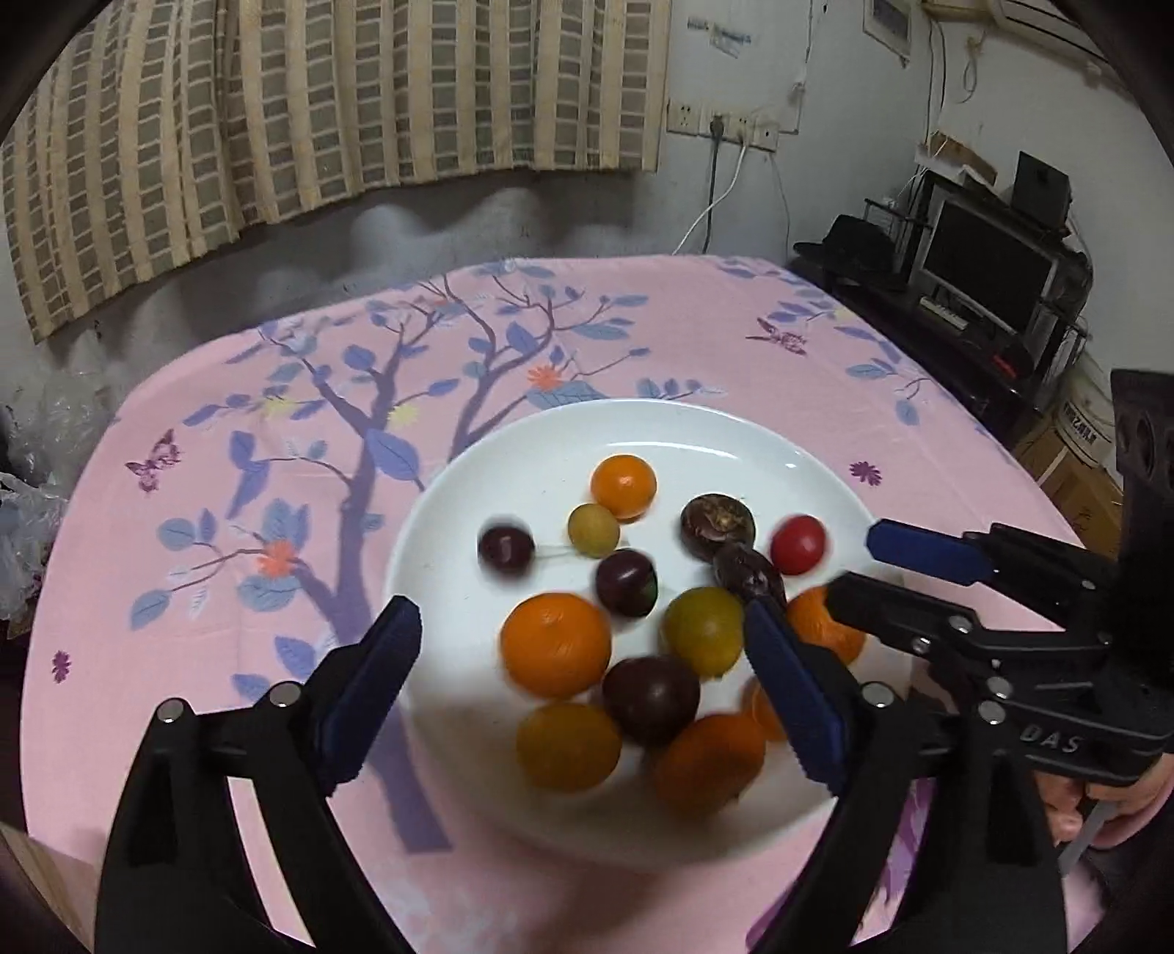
The dark cherry at (625, 588) width? [cm]
Answer:
Around 2.7 cm.
How far is the dark cherry at (625, 588) located from the dark brown fruit at (650, 693)? [cm]
Answer:
Around 5.1 cm.
Which is nearest the camera out of the dark cherry at (625, 588) and the white plate?
Answer:
The dark cherry.
How far into the scene is the tomato at (800, 538), counting from the camera? [cm]
Answer:
Around 20.4 cm.
What's the depth to the dark brown fruit at (650, 693)? [cm]
Answer:
Around 14.7 cm.
